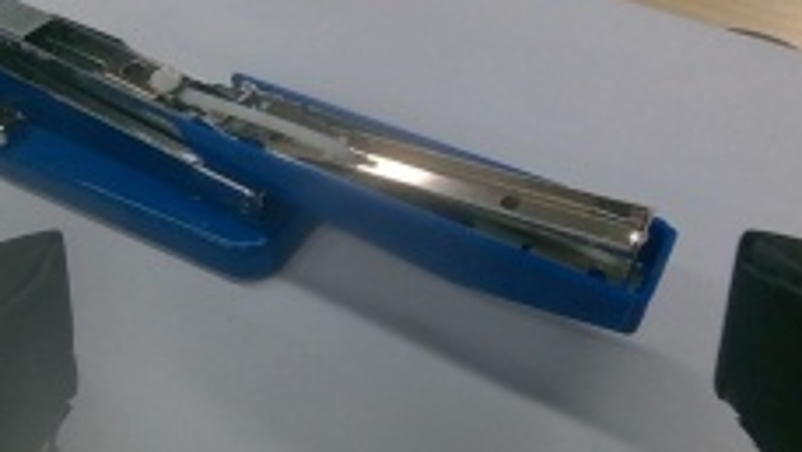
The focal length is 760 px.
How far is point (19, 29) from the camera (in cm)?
21.3
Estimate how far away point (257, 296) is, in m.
0.187
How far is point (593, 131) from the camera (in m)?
0.230
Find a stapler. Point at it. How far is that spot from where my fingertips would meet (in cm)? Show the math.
Where the fingertips would meet: pixel (384, 260), depth ≈ 11.2 cm
Stapler: pixel (285, 155), depth ≈ 17.6 cm
Ahead = object depth - fingertip depth = 17.6 - 11.2 = 6.4 cm
Right of the fingertips ≈ -1.8 cm
Down from the fingertips ≈ -2.0 cm
Total distance = sqrt(ahead^2 + right^2 + down^2) = sqrt(6.4^2 + (-1.8)^2 + (-2.0)^2) = 6.9 cm
